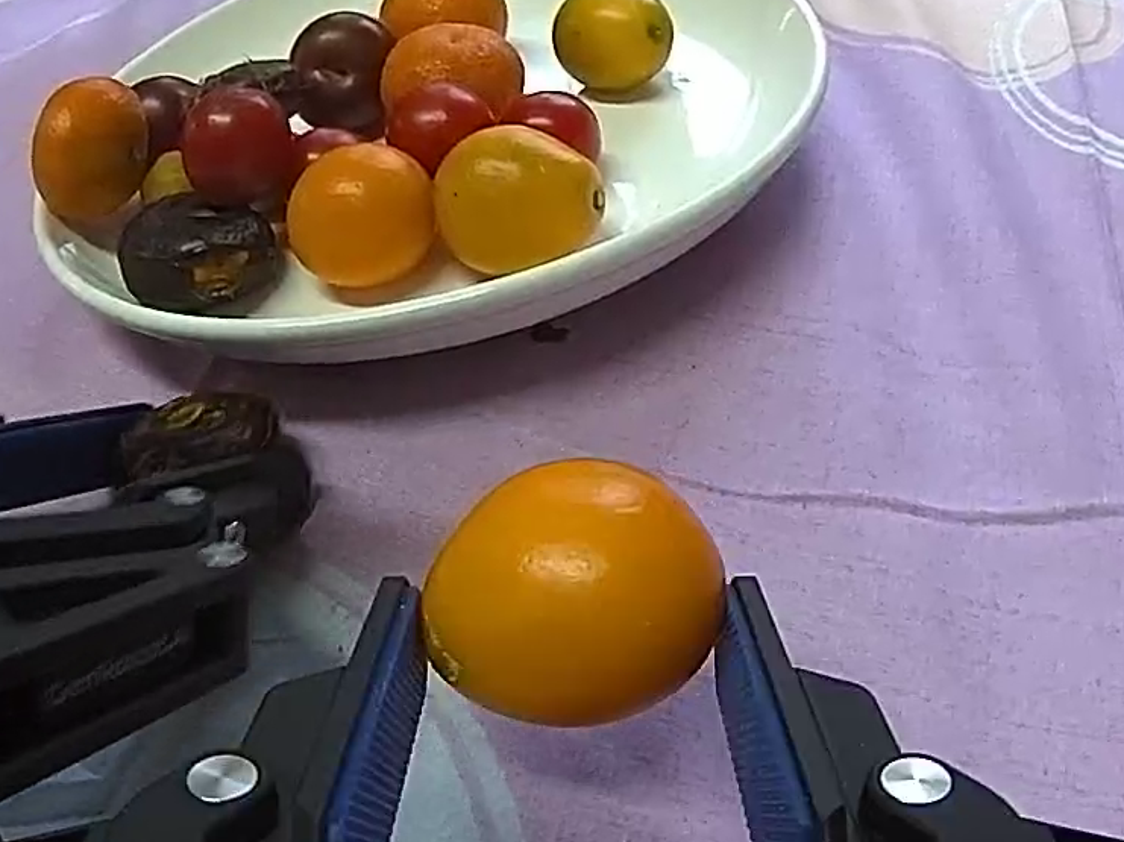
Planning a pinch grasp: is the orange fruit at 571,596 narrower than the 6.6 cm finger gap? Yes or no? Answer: yes
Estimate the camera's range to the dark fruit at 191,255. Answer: about 222 mm
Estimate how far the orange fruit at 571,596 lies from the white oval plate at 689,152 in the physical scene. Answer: about 192 mm
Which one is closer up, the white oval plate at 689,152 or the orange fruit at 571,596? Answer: the orange fruit
